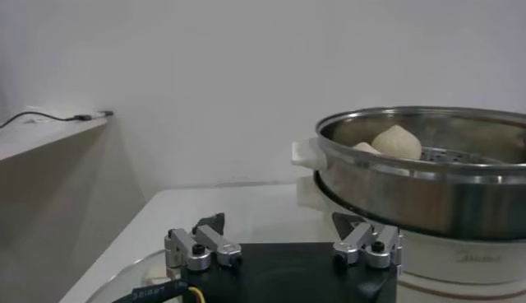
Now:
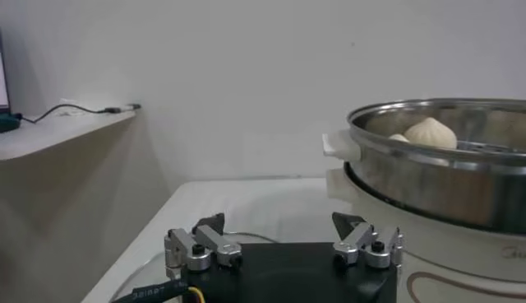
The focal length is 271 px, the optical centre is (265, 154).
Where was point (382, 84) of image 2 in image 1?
[354, 91]
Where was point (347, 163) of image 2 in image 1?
[316, 171]
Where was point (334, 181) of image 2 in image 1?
[304, 189]
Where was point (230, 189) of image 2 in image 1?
[206, 196]
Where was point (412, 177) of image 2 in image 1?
[375, 186]
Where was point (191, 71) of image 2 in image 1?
[164, 77]
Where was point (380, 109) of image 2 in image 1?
[348, 117]
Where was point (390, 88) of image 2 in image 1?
[362, 95]
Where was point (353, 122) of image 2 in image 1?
[321, 131]
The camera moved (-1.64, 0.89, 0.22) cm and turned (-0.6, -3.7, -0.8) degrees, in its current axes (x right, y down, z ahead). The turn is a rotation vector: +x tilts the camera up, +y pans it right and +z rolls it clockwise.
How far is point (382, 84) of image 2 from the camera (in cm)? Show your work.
In image 1: (354, 91)
Lens distortion: small
Without the rotation = (354, 91) rotated by (0.6, 3.7, 0.8) degrees = (375, 88)
Parallax in x = 375 − 382 = -7 px, too small to triangulate
Depth by eye ≈ 62.7 cm
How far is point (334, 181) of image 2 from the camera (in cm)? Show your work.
In image 1: (304, 189)
Lens distortion: small
Without the rotation = (304, 189) rotated by (0.6, 3.7, 0.8) degrees = (322, 187)
Parallax in x = 322 − 334 = -12 px
Pixels from centre = 322 − 265 = 57 px
Depth = (focal length × move right − pixels from centre × move ahead) / parallax = (271 × (-1.64) − 57 × 0.22) / (-12) = (-444.44 − 12.54) / (-12) = -456.98 / (-12) = 38.1 cm
